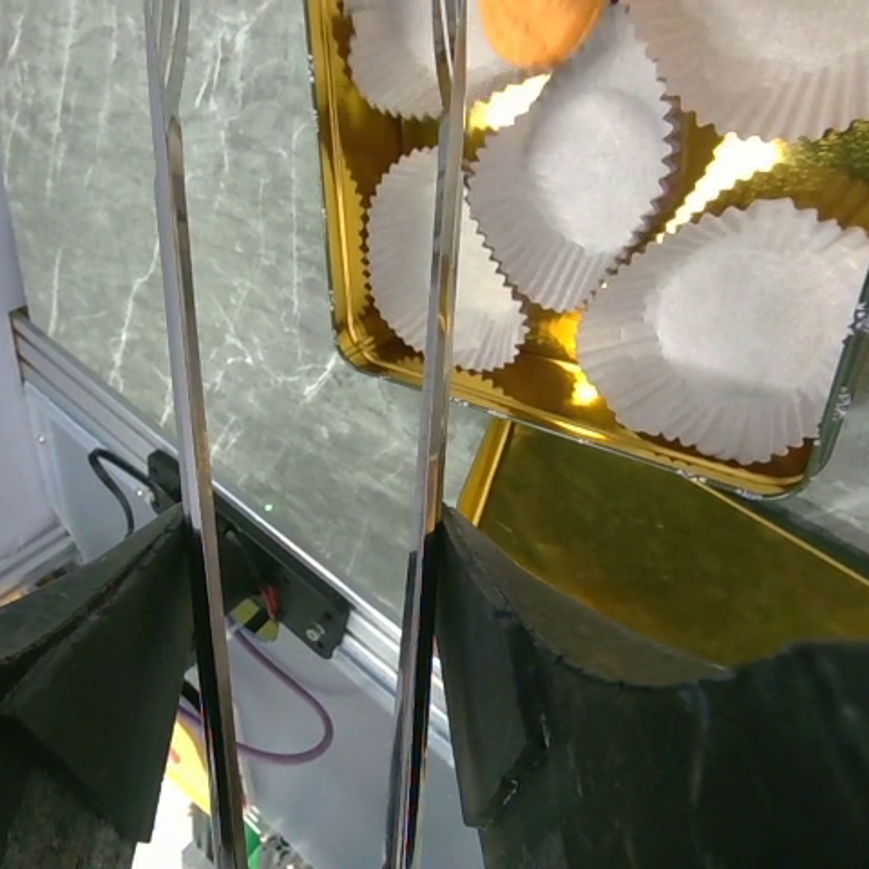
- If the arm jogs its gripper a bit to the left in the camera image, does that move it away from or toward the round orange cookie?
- away from
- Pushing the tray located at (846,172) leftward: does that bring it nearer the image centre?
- yes
